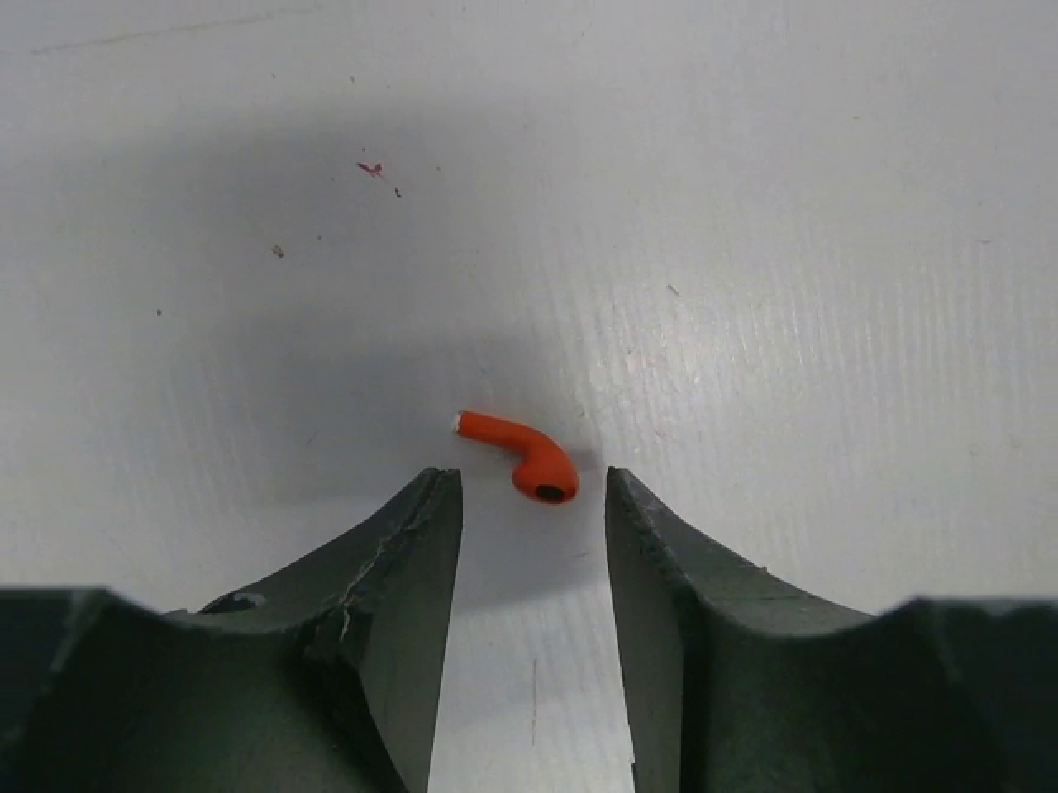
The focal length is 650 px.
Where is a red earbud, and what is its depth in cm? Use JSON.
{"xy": [546, 474], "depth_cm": 15.3}
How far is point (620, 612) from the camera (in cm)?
11.9
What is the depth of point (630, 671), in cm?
10.9
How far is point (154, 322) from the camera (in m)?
0.143
